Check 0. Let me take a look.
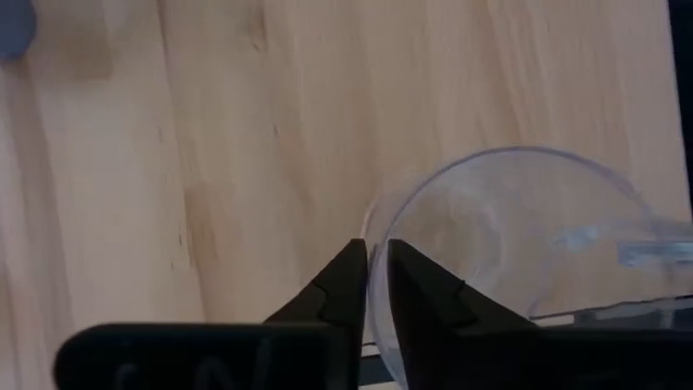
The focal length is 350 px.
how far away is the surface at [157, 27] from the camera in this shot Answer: Roughly 0.307 m from the viewpoint.
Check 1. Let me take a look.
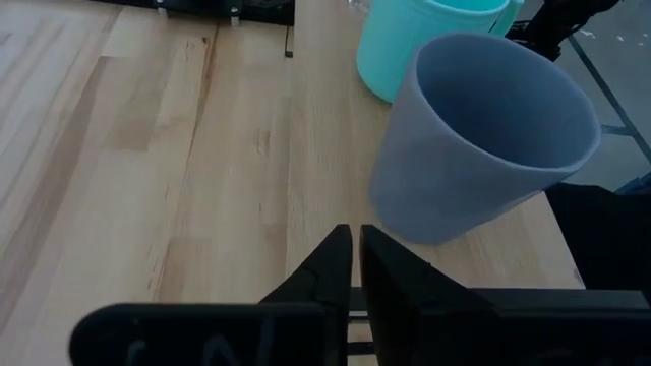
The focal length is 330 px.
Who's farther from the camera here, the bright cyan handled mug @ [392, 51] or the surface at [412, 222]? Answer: The bright cyan handled mug @ [392, 51], I'd say.
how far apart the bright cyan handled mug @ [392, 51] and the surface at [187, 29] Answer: I'd say 0.399 m.
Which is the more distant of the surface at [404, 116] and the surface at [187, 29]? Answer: The surface at [187, 29] is the more distant one.
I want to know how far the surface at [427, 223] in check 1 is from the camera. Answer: About 0.186 m.
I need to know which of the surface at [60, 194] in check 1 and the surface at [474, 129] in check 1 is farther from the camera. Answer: The surface at [60, 194] in check 1 is further.
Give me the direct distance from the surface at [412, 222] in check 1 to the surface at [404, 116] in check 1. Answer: Best guess: 0.069 m.
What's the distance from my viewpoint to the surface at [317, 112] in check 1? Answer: The surface at [317, 112] in check 1 sits about 0.262 m away.
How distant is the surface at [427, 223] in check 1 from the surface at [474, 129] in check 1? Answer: They're about 0.063 m apart.
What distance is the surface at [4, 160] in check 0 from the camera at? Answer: Approximately 0.300 m.
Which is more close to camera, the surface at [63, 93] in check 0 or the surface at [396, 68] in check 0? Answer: The surface at [396, 68] in check 0, I think.
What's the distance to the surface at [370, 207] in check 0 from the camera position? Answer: The surface at [370, 207] in check 0 sits about 0.171 m away.
